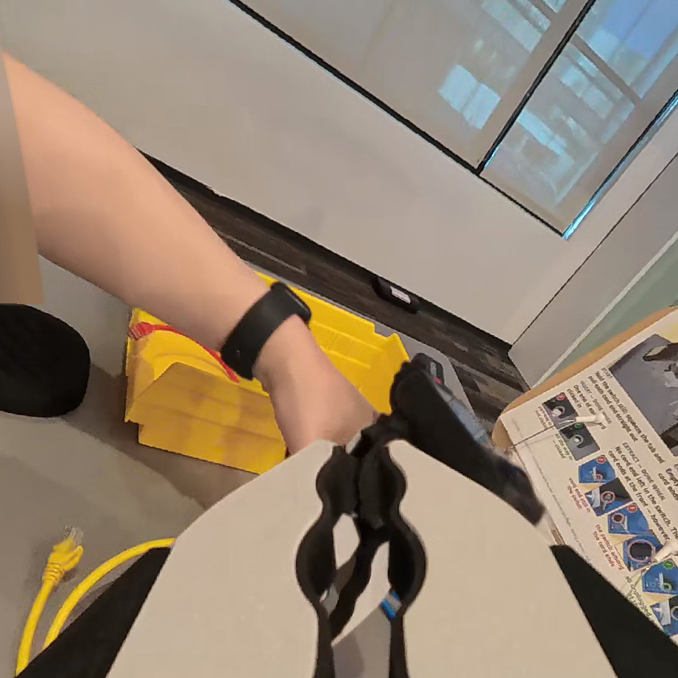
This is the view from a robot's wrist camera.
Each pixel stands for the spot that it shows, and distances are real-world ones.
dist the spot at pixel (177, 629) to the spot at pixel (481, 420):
293.7 centimeters.
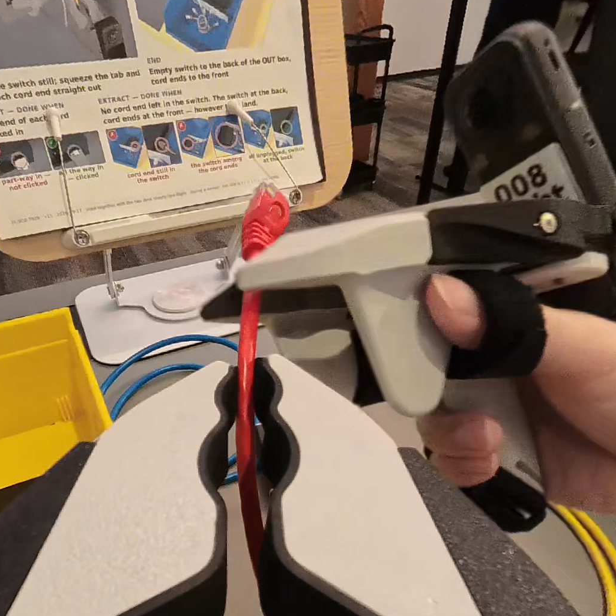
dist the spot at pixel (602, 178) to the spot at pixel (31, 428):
41.8 centimeters.
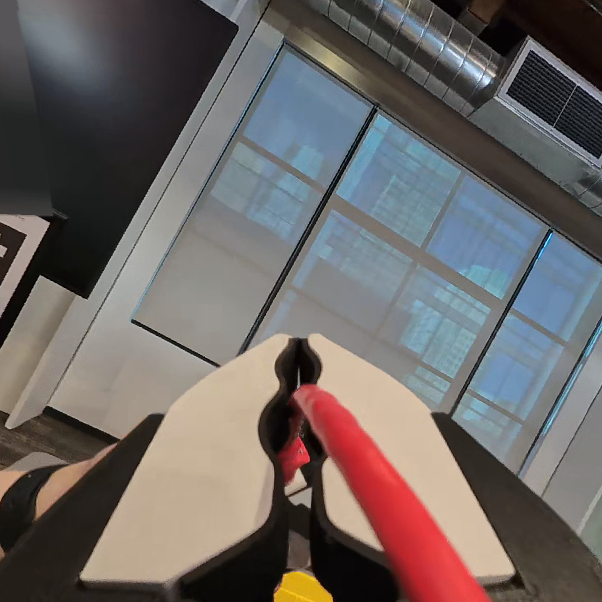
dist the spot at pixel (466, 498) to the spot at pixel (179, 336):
296.0 centimeters.
